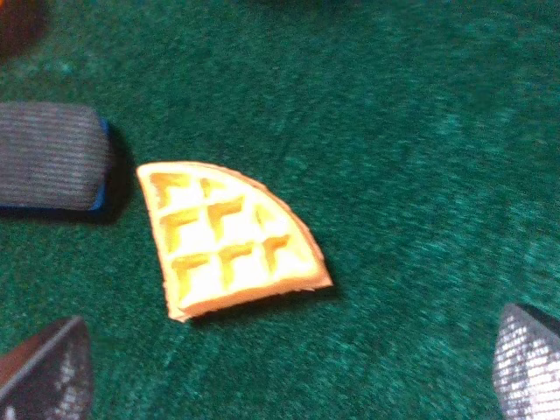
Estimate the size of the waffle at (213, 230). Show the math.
Real span ≈ 7.1 cm
Opposite edges: (156, 244), (292, 211)
Apparent span = √((292 - 156)² + (244 - 211)²) = 140 px
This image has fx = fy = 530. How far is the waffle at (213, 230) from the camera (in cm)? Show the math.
Distance from the camera = focal length · real span / apparent span = 530 · 7.1 / 140 = 26.9 cm
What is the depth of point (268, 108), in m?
0.308
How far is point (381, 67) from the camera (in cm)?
31.1
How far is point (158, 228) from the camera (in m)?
0.268
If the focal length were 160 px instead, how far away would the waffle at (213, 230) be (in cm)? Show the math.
Distance from the camera = focal length · real span / apparent span = 160 · 7.1 / 140 = 8.1 cm
